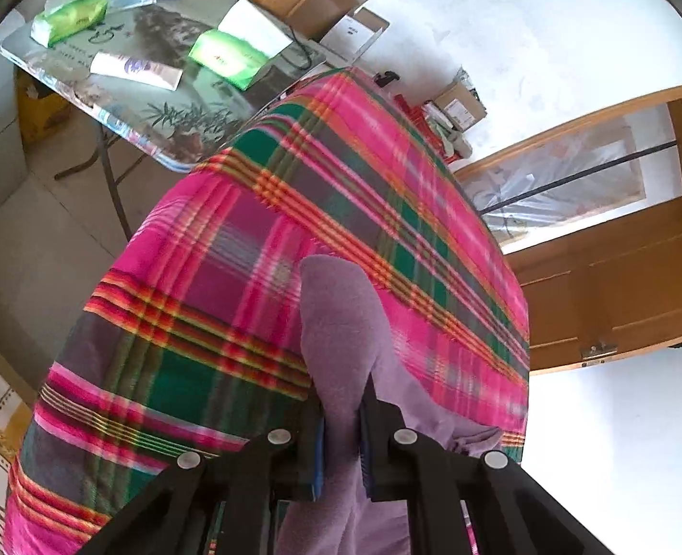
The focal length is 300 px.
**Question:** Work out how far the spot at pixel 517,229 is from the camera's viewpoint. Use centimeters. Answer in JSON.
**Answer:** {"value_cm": 181}

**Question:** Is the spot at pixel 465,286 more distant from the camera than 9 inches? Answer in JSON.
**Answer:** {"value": true}

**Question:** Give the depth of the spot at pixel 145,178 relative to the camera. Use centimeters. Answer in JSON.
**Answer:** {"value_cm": 74}

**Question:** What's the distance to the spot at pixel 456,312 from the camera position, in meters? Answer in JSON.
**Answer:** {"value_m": 0.39}

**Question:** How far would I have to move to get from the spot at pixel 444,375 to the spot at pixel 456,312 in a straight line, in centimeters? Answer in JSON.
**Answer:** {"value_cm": 10}

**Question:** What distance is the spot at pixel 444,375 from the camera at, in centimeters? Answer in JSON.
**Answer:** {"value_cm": 33}

